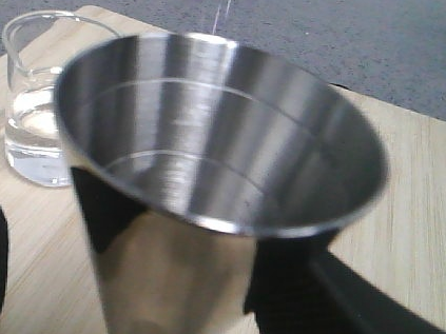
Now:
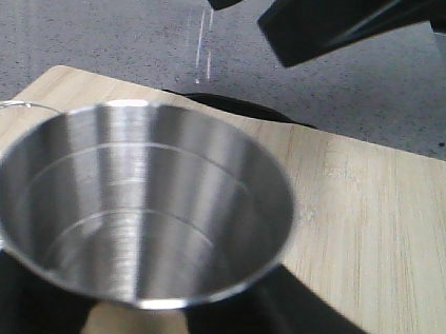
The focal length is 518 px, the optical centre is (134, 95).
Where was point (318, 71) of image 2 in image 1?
[349, 42]
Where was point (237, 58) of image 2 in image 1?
[267, 22]
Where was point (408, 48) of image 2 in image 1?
[439, 31]
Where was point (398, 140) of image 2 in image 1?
[427, 113]
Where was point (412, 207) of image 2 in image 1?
out of view
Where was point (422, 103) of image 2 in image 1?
out of view
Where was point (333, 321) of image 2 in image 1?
on the gripper
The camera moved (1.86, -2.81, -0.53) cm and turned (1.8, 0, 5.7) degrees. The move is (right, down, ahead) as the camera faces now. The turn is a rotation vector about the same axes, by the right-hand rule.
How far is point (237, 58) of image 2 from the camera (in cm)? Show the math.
In image 1: (267, 22)
Lens distortion: small
With the camera's turn undone = (267, 22) rotated by (-1.8, 0, -5.7) degrees = (259, 26)
Disparity in y = 26 - 58 = -32 px
Pixels from centre = 26 - 95 = -69 px
Depth = (focal length * move down - pixels from centre * move ahead) / disparity = (518 * (-2.81) - (-69) * (-0.53)) / (-32) = (-1455.58 - 36.57) / (-32) = -1492.15 / (-32) = 46.6 cm
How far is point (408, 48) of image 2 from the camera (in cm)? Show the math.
In image 1: (439, 31)
Lens distortion: small
With the camera's turn undone = (439, 31) rotated by (-1.8, 0, -5.7) degrees = (431, 18)
Disparity in y = 18 - 48 = -30 px
Pixels from centre = 18 - 95 = -77 px
Depth = (focal length * move down - pixels from centre * move ahead) / disparity = (518 * (-2.81) - (-77) * (-0.53)) / (-30) = (-1455.58 - 40.81) / (-30) = -1496.39 / (-30) = 49.9 cm
